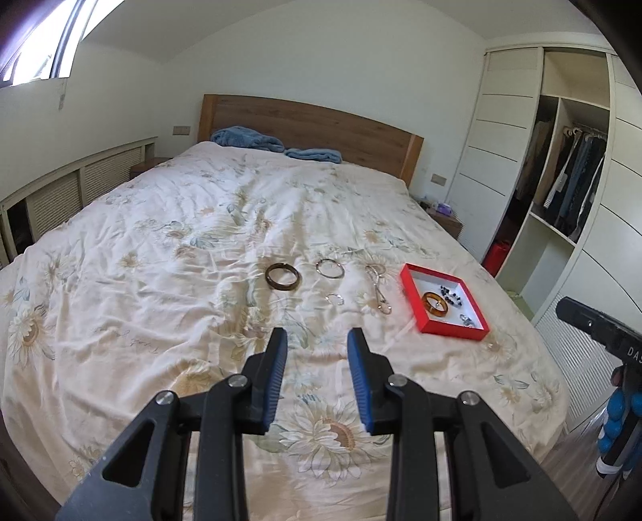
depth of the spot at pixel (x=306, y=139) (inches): 68.9
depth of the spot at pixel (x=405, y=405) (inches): 2.5
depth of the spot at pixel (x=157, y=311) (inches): 13.6
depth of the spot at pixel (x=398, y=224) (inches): 40.4
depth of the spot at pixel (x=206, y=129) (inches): 63.6
